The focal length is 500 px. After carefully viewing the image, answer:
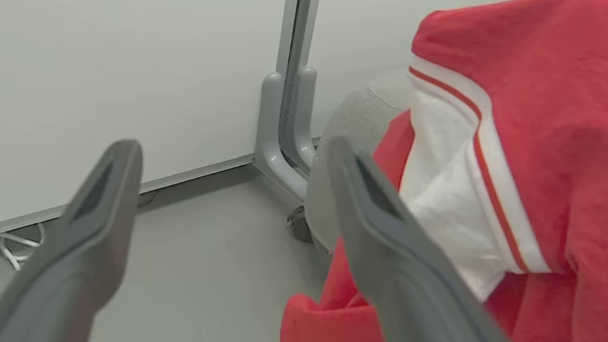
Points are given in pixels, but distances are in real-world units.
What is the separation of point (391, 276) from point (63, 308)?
1.84 inches

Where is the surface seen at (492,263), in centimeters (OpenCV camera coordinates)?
(8.2, 4.0, 23.4)

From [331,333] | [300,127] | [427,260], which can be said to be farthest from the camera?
[300,127]

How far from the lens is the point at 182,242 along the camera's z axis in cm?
82.4

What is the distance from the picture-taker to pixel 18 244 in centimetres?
75.3

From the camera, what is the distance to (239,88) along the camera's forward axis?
0.828 meters

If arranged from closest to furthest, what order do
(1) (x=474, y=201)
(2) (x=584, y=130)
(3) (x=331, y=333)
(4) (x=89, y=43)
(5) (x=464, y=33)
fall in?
(2) (x=584, y=130) → (1) (x=474, y=201) → (5) (x=464, y=33) → (3) (x=331, y=333) → (4) (x=89, y=43)

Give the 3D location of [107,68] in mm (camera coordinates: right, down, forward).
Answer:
(-272, -142, 658)

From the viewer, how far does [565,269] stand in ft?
0.676

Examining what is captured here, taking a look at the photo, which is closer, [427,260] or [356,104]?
[427,260]

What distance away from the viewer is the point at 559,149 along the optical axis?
0.672ft

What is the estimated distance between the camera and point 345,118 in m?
0.637

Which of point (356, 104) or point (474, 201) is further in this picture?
point (356, 104)

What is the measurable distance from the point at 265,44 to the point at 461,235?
63.1 cm

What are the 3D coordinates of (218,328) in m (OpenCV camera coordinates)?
(-0.118, 0.215, 0.702)

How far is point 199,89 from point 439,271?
0.743 metres

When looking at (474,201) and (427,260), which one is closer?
(427,260)

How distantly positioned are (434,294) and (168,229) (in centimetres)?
81.5

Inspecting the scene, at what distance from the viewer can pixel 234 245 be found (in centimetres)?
83.7

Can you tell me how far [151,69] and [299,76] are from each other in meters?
0.292

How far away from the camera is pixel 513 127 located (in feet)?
0.737

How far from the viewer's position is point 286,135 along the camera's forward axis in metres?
0.965

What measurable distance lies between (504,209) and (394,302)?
0.162 m
